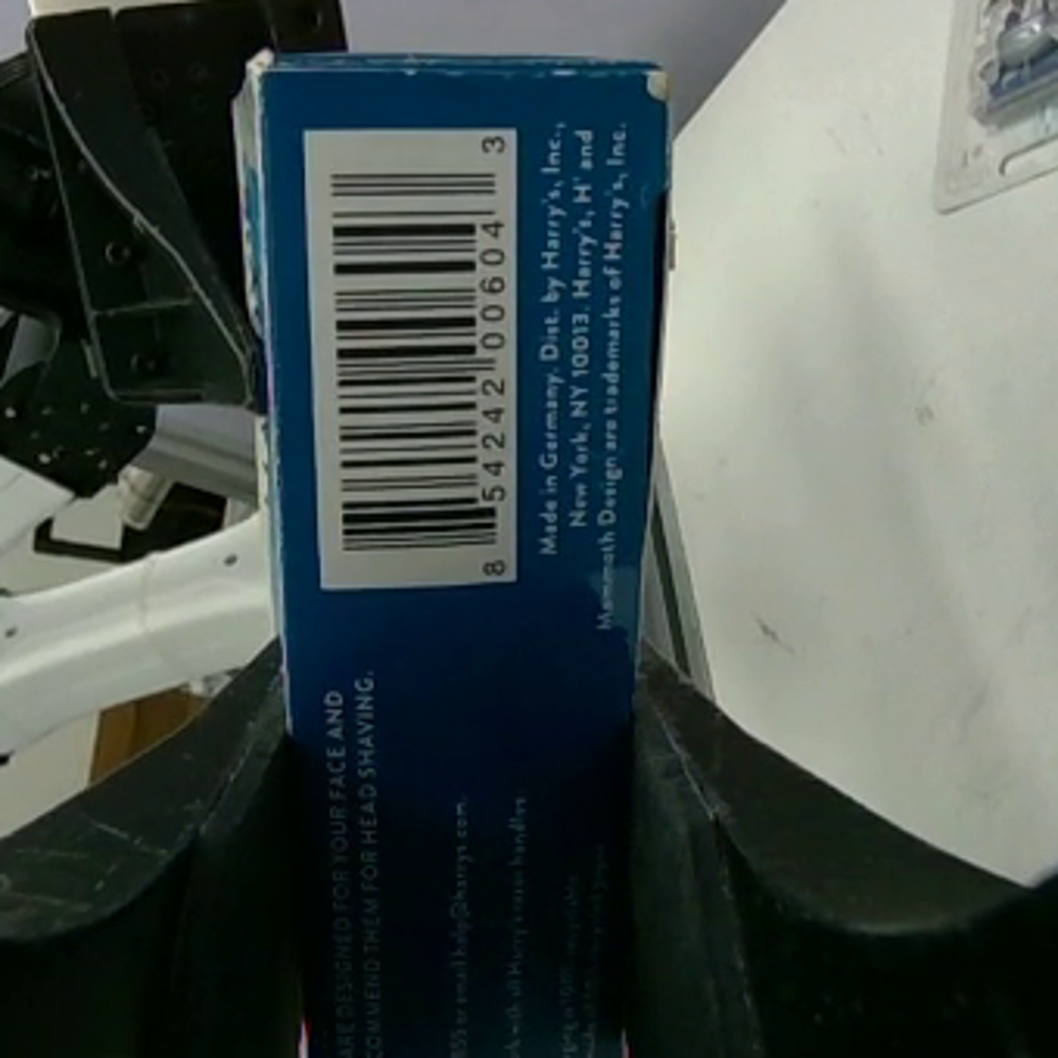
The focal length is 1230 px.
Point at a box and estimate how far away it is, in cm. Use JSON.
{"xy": [455, 213], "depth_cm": 9.8}
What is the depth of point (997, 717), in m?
0.39
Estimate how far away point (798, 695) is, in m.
0.47
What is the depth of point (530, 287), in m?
0.10
